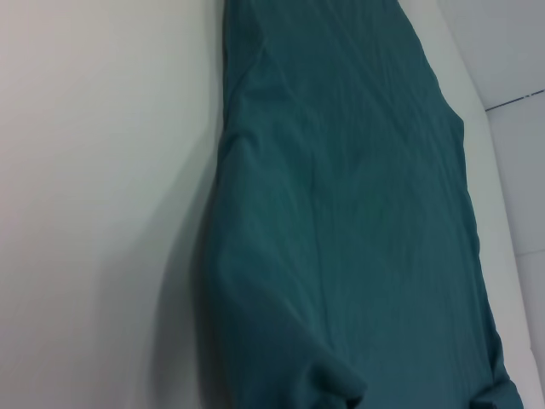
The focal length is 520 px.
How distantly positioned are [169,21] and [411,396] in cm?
28.9

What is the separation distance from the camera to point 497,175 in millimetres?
1130

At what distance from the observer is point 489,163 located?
3.491ft

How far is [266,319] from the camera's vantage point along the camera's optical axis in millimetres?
208

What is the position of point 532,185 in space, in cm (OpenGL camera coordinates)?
(55.2, 4.7, -108.8)

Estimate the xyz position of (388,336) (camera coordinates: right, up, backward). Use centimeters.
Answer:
(8.3, -8.7, -35.6)

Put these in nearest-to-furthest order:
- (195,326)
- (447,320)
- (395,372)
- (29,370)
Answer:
1. (29,370)
2. (195,326)
3. (395,372)
4. (447,320)

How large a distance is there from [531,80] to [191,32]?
3.655 ft

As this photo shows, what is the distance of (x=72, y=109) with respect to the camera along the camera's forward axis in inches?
6.97

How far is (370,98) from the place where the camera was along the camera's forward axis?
0.477 meters

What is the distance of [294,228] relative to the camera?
0.273 metres

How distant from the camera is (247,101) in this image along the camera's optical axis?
0.269 metres

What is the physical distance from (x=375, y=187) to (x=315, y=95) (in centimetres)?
10.1

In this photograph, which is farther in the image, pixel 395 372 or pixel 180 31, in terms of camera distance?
pixel 395 372

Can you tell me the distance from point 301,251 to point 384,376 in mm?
116

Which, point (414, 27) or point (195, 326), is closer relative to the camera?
point (195, 326)

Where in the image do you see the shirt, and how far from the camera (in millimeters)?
[358, 221], 366 millimeters

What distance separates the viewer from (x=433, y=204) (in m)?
0.574
